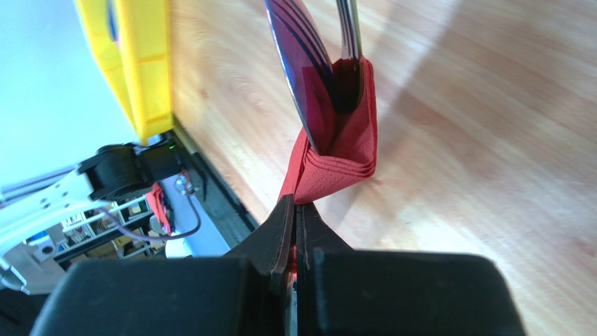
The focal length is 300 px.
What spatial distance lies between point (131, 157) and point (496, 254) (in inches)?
20.52

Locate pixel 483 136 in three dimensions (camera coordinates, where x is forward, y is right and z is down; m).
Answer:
(0.139, 0.088, -0.014)

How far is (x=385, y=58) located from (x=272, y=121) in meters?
0.14

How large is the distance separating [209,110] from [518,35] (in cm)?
34.0

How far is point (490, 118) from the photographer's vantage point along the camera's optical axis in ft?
0.44

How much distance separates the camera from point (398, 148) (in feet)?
0.59

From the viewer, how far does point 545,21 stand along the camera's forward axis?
4.26 inches

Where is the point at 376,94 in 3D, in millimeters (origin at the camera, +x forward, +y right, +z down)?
(177, 48, -43)

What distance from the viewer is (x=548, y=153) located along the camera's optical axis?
0.401 ft

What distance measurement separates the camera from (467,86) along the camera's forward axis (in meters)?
0.14

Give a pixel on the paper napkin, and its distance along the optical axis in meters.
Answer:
(343, 147), 0.124 meters

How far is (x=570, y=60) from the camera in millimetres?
107

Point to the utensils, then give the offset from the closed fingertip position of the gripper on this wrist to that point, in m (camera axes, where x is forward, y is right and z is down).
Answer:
(301, 63), offset (-0.049, 0.003, -0.052)

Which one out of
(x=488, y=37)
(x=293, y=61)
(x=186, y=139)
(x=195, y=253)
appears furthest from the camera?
(x=195, y=253)

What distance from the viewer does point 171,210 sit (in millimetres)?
892

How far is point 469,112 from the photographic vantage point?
0.14m

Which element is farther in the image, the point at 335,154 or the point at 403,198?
the point at 403,198

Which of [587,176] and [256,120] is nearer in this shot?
[587,176]

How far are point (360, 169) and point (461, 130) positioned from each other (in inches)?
2.61
